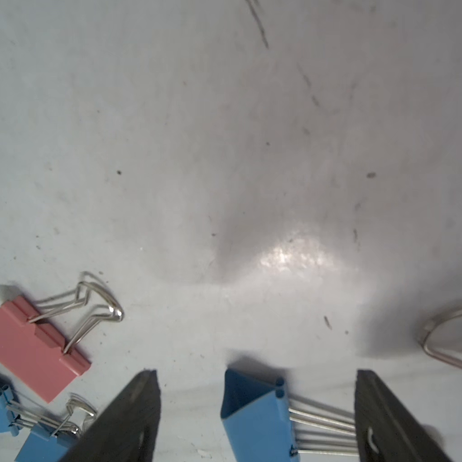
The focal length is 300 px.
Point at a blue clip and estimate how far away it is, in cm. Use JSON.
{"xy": [254, 414], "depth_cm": 11.5}
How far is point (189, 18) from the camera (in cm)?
7.0
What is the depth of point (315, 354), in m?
0.106
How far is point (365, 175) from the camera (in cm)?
7.3
